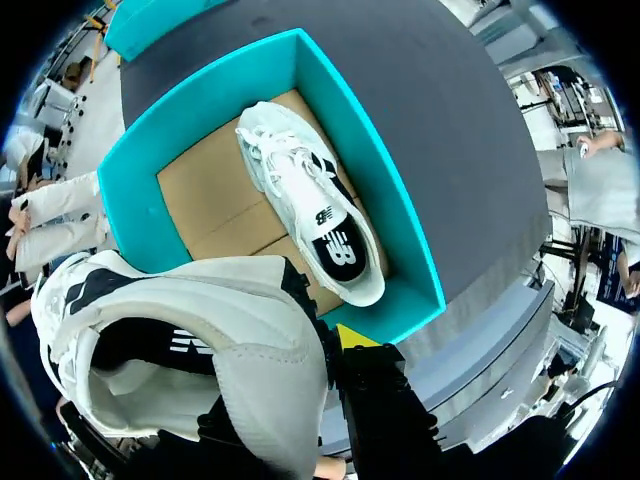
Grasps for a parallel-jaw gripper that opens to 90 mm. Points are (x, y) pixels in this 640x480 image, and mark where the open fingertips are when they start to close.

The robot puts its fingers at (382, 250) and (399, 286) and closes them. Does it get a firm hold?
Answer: No

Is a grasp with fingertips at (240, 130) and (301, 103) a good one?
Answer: No

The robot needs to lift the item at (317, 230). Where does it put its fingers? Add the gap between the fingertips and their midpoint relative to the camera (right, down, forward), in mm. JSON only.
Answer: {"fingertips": [[269, 209], [340, 176]], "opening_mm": 90, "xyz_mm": [-15, -61, 236]}

